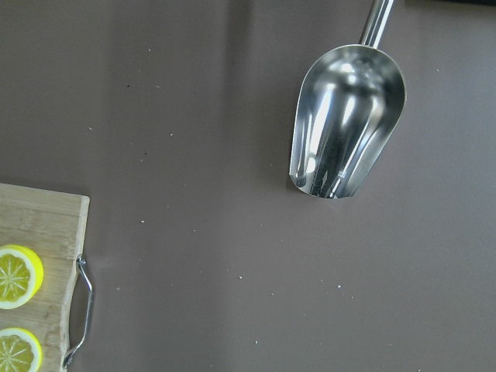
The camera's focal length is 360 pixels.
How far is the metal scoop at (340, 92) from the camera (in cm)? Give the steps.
True span ≈ 9.6 cm
Edges: (304, 79), (399, 115)
Span in the image = √((399 - 304)² + (115 - 79)²) = 102 px
Distance = focal length × true span / span in the image = 360 × 9.6 / 102 = 33.9 cm
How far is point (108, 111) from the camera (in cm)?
37.8
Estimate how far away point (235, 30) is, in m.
0.38
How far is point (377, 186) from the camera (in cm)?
37.4
